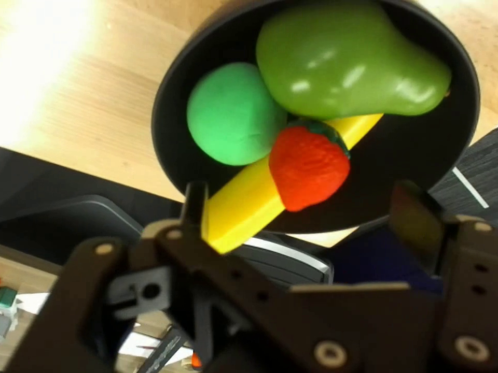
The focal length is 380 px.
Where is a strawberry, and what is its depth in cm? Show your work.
Pixel: (308, 168)
Edges: (294, 125), (323, 201)
Size in the image = √((323 - 294)² + (201 - 125)²) = 81 px
Physical size ≈ 4.3 cm
Distance = focal length × physical size / size in the image = 380 × 4.3 / 81 = 20.2 cm
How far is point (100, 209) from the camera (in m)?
1.063
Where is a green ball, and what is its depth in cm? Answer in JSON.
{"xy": [236, 114], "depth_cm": 20.7}
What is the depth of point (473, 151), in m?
1.454
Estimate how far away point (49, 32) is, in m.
0.232
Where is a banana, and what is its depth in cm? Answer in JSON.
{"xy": [249, 202], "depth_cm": 23.3}
